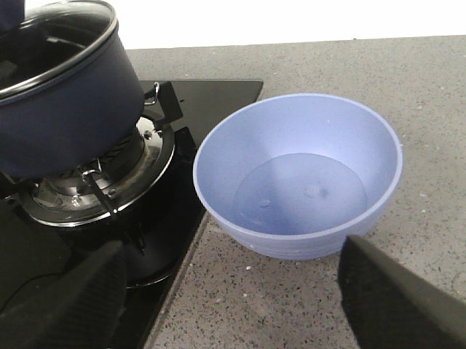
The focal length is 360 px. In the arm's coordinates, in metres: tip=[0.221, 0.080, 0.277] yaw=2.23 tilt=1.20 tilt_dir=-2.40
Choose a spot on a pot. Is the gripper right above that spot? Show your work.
Pot: pixel (71, 94)
Where the gripper would land: below the picture
Error right in the picture ~ -0.127 m
Error up in the picture ~ 0.178 m
Picture right, in the arm's axes = (cos(yaw), sin(yaw)) = (cos(2.23), sin(2.23)) = (-0.612, 0.790)
Picture up, in the arm's axes = (-sin(yaw), cos(yaw)) = (-0.790, -0.612)
Move = error right * picture right + error up * picture up = -0.127 * (-0.612, 0.790) + 0.178 * (-0.790, -0.612) = (-0.063, -0.209) m
New position = tip + move = (0.221, 0.080) + (-0.063, -0.209) = (0.158, -0.129) m
Distance to move = sqrt((-0.063)**2 + (-0.209)**2) = 0.218 m
Lined up (within 0.02 m)? 0.218 >= 0.02, so no
